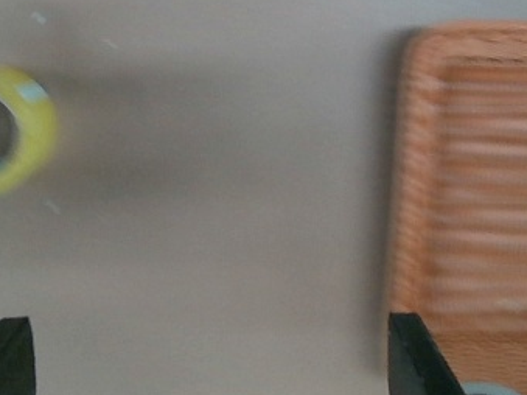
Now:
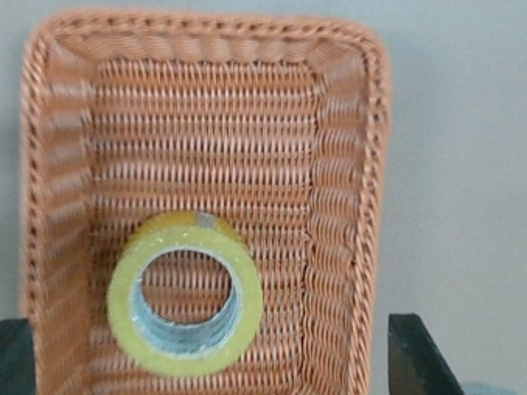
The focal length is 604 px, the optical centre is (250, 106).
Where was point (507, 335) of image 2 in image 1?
out of view
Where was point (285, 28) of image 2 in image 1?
out of view
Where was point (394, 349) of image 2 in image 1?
on the gripper
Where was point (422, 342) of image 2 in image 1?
on the gripper
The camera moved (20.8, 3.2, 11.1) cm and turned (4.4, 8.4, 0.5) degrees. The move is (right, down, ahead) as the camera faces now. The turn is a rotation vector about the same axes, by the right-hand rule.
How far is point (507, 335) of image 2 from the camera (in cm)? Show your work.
Same point in image 1: out of view, so can't triangulate
Depth by eye ≈ 50.0 cm
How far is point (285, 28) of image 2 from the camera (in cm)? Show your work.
Same point in image 1: out of view, so can't triangulate
Depth by eye ≈ 41.0 cm
